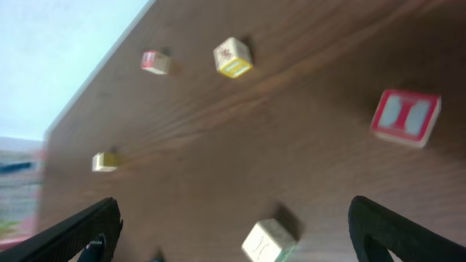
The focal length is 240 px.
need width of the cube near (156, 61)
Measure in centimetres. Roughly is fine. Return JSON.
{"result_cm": 5}

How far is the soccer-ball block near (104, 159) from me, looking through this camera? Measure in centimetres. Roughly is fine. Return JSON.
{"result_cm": 46}

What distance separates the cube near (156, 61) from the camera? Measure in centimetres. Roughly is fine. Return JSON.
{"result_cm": 39}

